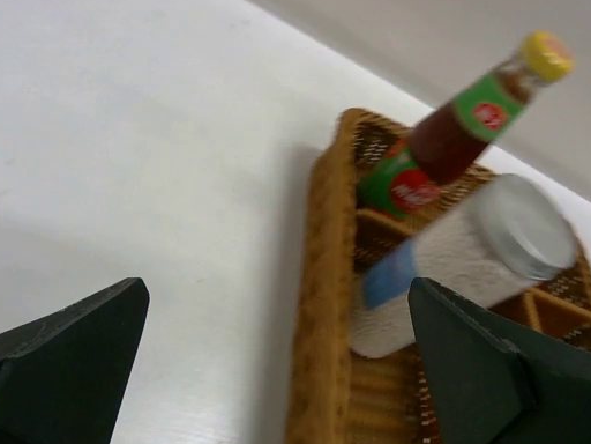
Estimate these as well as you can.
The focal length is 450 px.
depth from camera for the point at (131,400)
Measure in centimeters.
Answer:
23.9cm or so.
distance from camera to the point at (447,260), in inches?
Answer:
9.6in from the camera.
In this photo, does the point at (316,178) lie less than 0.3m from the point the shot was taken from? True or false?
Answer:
false
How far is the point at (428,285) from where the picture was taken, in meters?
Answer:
The point at (428,285) sits about 0.133m away.
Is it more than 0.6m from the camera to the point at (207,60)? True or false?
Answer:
false
